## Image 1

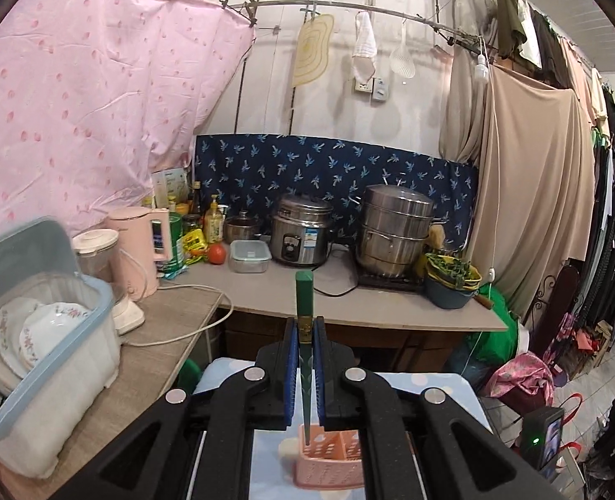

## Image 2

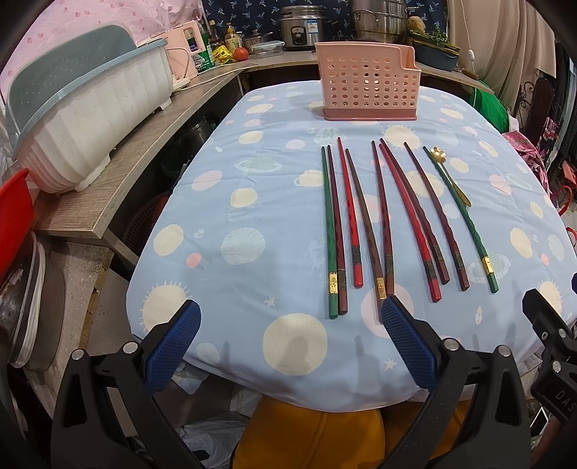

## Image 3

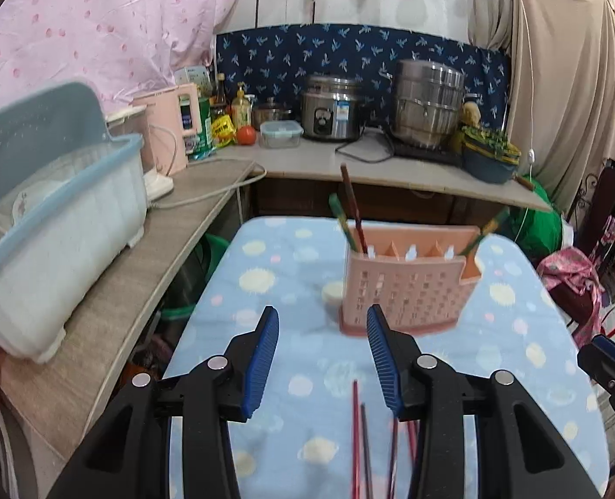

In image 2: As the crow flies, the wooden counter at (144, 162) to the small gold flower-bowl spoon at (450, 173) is 44.7 centimeters.
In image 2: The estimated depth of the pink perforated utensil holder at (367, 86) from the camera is 29.5 centimeters.
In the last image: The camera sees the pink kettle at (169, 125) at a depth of 58.7 centimeters.
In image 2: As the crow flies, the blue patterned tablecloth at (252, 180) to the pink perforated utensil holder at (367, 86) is 25.2 centimeters.
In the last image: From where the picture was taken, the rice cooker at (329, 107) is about 86.7 centimeters away.
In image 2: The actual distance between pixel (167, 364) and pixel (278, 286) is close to 13.1 centimeters.
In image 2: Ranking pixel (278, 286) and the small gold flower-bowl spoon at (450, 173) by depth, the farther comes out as the small gold flower-bowl spoon at (450, 173).
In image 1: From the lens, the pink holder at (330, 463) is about 24.1 centimeters away.
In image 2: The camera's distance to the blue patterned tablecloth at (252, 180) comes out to 28.6 centimeters.
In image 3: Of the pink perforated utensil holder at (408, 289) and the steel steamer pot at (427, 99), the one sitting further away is the steel steamer pot.
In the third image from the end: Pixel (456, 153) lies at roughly 111.1 centimeters from the camera.
